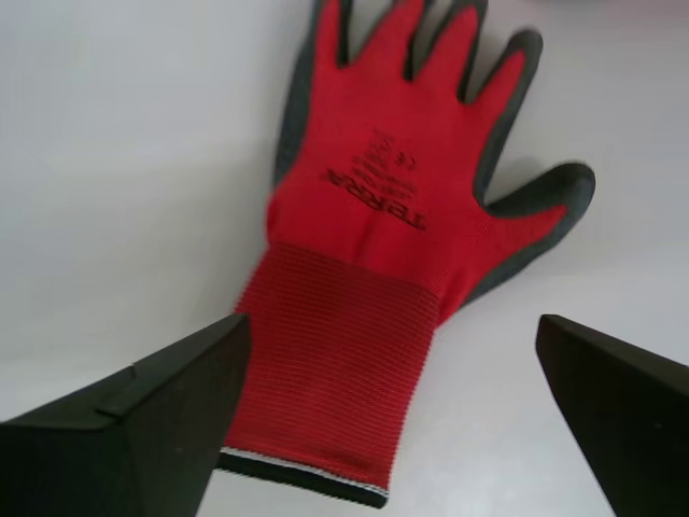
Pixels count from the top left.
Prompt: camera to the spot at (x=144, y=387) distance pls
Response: About 6.6cm from the camera.

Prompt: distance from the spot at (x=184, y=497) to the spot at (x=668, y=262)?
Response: It comes to 23.4cm.

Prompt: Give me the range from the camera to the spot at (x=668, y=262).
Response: I'd say 20.7cm.

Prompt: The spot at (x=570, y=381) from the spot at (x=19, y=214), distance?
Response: That's roughly 16.6cm.

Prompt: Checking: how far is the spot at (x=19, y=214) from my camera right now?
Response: Close to 13.6cm.

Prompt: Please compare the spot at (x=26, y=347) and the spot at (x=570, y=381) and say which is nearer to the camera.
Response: Pretty sure it's the spot at (x=570, y=381).

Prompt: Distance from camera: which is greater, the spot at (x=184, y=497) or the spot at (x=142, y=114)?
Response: The spot at (x=142, y=114) is farther.

